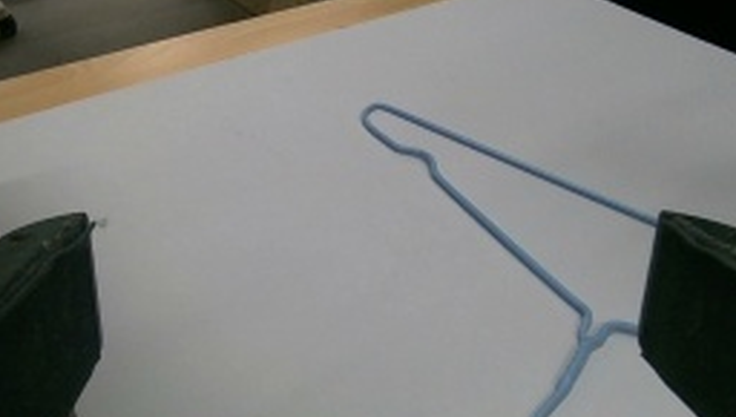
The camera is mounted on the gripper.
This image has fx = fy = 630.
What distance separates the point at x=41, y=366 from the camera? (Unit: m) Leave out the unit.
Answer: 0.073
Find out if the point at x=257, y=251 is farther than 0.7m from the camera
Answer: no
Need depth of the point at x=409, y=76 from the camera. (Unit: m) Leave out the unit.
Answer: 0.501
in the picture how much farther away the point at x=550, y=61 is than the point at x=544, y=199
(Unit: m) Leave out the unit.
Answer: 0.145
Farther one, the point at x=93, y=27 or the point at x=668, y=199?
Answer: point at x=93, y=27
